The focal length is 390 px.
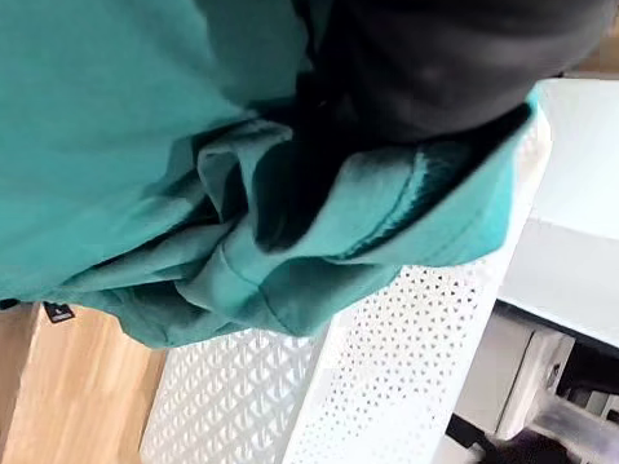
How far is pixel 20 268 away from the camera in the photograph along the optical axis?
0.088m

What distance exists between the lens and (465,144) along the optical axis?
0.201 feet

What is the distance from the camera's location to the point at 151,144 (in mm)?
72

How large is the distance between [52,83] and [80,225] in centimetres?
3.1

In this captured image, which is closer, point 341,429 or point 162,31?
point 162,31

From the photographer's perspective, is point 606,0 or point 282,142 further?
point 282,142

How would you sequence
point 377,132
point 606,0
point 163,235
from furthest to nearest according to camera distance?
point 163,235, point 377,132, point 606,0

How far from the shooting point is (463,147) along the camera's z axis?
2.42 inches

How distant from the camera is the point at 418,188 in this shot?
64 millimetres

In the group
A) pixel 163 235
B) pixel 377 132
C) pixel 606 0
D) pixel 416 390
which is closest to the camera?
pixel 606 0

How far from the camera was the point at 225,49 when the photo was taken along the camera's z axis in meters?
0.065

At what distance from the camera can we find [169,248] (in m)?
0.094

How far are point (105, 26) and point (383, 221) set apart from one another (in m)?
0.055

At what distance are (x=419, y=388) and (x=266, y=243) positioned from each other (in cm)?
34.0

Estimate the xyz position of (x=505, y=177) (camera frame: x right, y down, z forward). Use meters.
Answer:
(0.032, -0.009, 0.064)

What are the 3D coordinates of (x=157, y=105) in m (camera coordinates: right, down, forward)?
(-0.027, -0.023, 0.068)

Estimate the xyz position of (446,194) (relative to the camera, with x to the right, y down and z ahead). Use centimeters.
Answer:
(2.2, -0.6, 6.4)

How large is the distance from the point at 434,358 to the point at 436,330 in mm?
25

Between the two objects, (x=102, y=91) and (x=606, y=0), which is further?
(x=102, y=91)

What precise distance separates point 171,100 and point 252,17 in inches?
0.79

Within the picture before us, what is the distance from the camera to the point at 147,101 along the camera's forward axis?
0.067 m

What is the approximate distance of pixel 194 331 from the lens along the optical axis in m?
0.128
